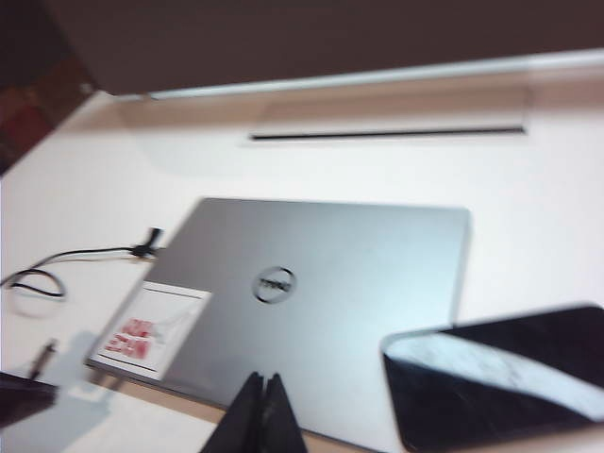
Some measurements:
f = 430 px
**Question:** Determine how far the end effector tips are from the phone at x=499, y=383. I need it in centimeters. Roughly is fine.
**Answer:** 25 cm

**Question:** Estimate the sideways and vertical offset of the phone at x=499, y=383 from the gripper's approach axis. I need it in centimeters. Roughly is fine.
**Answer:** 14 cm to the right, 16 cm down

